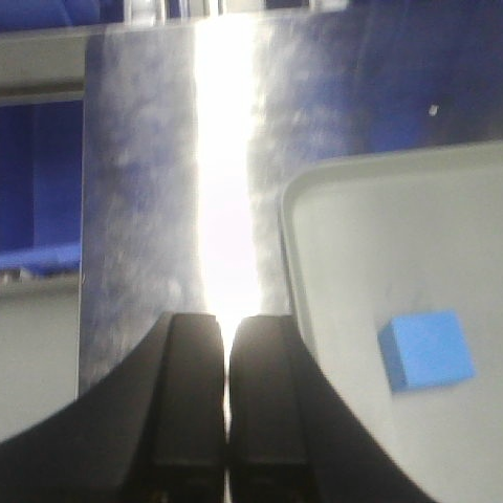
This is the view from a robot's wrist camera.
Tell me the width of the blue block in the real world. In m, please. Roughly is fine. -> approx. 0.04 m
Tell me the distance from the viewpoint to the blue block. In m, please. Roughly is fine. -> approx. 0.27 m
